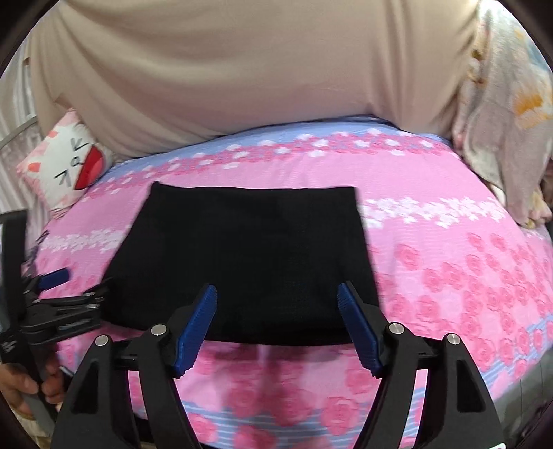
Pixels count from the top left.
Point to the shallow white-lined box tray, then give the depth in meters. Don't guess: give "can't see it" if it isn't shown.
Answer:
can't see it
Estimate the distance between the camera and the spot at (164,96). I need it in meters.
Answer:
0.424
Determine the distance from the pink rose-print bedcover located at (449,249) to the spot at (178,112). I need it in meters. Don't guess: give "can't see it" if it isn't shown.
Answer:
0.669
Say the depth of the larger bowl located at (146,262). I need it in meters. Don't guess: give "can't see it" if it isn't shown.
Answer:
can't see it
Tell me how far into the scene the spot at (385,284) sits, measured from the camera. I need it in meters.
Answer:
0.198
